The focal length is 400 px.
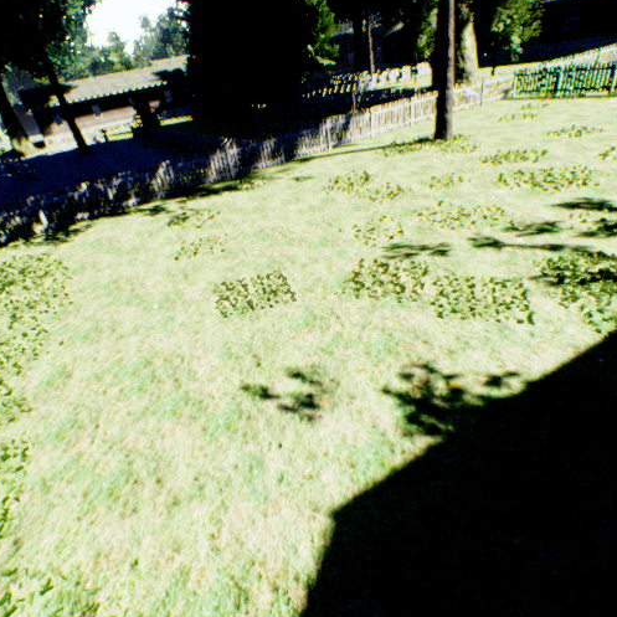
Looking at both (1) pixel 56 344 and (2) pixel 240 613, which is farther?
(1) pixel 56 344

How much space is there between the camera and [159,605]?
3.27 meters

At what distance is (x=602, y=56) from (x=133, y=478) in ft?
115

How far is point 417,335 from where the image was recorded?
6.06 meters

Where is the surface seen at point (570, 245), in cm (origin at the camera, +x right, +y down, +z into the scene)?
(488, -117, 784)

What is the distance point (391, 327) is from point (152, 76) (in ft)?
211

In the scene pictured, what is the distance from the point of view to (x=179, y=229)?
12270 mm

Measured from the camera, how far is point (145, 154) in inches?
1130

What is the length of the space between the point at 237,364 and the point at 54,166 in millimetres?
34397

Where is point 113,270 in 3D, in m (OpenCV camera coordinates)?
(-5.12, -1.00, 10.12)

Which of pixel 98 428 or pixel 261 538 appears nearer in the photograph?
pixel 261 538

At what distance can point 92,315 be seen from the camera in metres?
8.06

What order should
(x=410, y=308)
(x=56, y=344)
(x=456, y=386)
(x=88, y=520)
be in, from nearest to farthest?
(x=88, y=520) → (x=456, y=386) → (x=410, y=308) → (x=56, y=344)

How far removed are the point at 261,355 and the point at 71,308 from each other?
17.0 ft

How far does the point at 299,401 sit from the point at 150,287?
535 cm

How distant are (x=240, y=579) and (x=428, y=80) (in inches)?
1907

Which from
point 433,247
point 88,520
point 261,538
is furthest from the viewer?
point 433,247

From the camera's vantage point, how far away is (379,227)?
32.7 ft

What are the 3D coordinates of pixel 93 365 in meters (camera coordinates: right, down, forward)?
(-3.66, 0.98, 6.49)

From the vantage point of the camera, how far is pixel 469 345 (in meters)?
5.71

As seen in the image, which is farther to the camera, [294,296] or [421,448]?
[294,296]

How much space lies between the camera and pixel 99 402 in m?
5.65

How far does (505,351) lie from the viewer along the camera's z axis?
18.1ft
